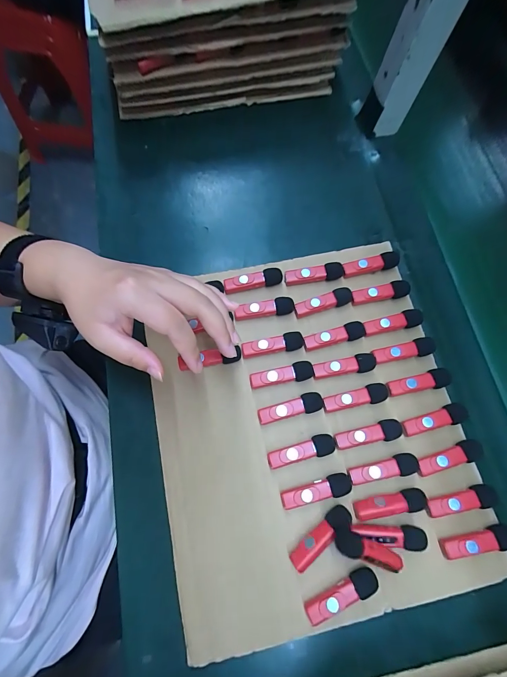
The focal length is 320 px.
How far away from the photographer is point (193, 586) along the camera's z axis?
10.94 inches

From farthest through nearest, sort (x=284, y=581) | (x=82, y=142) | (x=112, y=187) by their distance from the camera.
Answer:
(x=82, y=142), (x=112, y=187), (x=284, y=581)

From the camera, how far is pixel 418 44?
0.316 m

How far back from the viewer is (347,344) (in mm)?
350

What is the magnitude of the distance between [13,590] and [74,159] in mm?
1413

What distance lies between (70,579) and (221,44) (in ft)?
2.013

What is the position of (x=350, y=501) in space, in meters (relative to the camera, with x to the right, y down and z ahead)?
(0.091, 0.152, 0.297)

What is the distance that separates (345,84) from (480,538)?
551mm

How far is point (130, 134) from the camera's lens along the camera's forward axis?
43.6 cm

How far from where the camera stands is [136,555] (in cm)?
29.6

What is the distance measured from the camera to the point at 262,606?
27.2 cm

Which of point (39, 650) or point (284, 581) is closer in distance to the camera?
point (284, 581)

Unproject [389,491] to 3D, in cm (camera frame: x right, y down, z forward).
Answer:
(12.8, 14.3, 29.9)

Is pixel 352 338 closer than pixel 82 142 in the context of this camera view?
Yes

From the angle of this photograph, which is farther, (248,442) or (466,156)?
(466,156)

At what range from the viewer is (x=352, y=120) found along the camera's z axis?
1.409 feet

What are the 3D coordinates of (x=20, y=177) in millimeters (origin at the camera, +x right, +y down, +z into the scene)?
(-950, -658, 1294)

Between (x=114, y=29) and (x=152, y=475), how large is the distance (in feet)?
1.534

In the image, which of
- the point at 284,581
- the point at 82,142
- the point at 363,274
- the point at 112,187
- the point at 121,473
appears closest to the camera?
the point at 284,581

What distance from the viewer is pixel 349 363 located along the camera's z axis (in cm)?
32.7

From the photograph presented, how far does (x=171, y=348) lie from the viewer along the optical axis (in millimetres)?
327

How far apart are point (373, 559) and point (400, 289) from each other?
26.3 centimetres

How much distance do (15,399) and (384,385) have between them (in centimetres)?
33.0
